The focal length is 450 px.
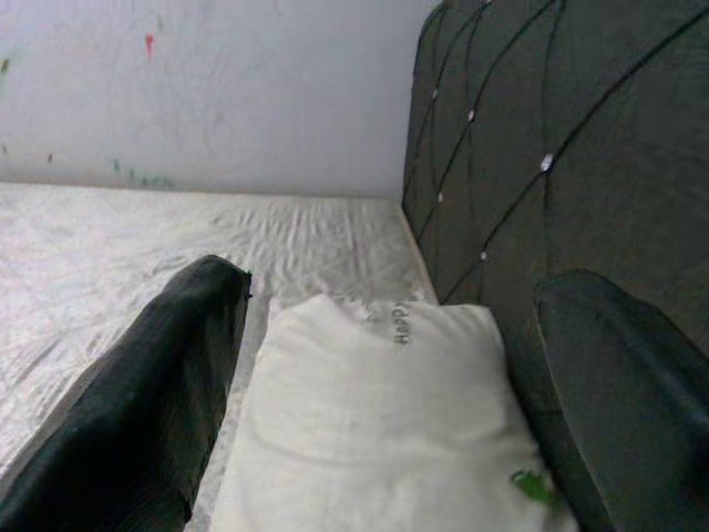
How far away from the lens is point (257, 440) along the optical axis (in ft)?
1.303

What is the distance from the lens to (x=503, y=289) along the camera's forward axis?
1.827 ft

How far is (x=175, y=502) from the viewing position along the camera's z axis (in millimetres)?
70

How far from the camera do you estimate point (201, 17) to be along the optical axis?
1097 mm

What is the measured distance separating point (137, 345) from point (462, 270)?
672 millimetres

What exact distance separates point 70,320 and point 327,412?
0.561 meters

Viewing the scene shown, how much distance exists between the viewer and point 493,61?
1.990 feet

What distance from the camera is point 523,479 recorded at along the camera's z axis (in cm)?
36.3

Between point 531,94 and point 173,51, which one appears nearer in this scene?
point 531,94

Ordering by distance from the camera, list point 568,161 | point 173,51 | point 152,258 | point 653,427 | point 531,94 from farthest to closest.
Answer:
point 173,51 > point 152,258 > point 531,94 > point 568,161 > point 653,427

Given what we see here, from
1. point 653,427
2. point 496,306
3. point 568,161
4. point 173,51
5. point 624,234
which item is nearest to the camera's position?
point 653,427

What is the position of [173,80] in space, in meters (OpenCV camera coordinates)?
(-0.471, -0.474, 1.163)

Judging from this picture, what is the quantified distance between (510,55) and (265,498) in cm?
54.9

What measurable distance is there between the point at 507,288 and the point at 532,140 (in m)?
0.175

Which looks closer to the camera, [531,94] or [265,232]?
[531,94]

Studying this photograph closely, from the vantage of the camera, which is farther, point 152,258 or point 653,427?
point 152,258

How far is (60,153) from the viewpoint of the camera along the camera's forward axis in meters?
1.253

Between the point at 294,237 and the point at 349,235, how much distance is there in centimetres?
12.9

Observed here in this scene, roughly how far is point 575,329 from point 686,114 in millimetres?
284

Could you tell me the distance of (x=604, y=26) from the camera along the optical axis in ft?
1.256

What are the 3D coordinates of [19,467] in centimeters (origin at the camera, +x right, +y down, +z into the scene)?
(-3.7, 2.3, 5.0)

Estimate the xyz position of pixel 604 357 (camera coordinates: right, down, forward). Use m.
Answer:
(0.042, 0.016, 0.076)

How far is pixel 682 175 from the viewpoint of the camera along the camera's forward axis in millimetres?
286
